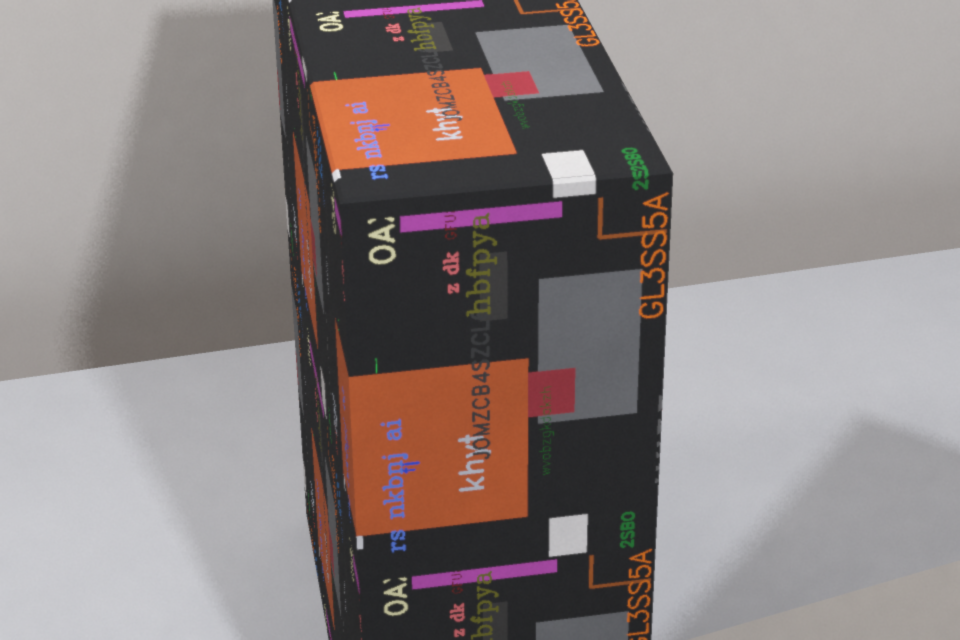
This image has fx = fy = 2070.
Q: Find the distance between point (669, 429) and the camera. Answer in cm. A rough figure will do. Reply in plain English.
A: From the viewpoint of this photo, point (669, 429) is 69 centimeters away.
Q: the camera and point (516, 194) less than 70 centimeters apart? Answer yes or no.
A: Yes.
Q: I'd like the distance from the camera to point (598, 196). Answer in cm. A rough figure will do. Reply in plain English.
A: Point (598, 196) sits 42 centimeters from the camera.
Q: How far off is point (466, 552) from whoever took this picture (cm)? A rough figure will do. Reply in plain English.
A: Point (466, 552) is at a depth of 46 centimeters.
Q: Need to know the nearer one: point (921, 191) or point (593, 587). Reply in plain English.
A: When point (921, 191) and point (593, 587) are compared by distance to the camera, the closer is point (593, 587).
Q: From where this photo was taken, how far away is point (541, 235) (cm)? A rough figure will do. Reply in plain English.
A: The camera sees point (541, 235) at a depth of 42 centimeters.
